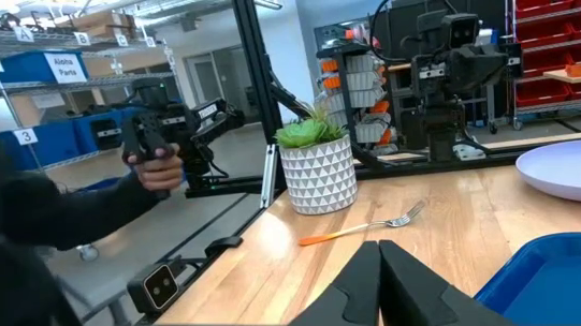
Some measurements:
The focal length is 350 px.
Left or right of the claw is the fork? -> right
Left or right of the claw is the tray at (x=580, y=279)? -> right
Does pointing the jaws straight at the tray at (x=580, y=279) require an upward or a downward shift in the gripper camera image? -> down
How far does the hand need to go straight ahead to be even with the fork? -> 38.9 centimetres
